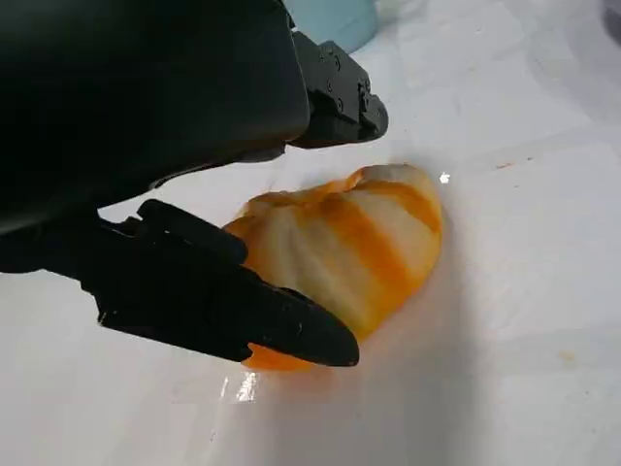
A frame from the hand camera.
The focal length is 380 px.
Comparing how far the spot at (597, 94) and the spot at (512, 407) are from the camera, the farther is the spot at (597, 94).
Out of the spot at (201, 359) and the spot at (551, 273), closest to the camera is the spot at (551, 273).
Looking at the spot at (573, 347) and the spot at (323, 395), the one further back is the spot at (323, 395).
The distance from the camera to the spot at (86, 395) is 0.229 m.
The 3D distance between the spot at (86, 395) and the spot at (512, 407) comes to 0.233 m.
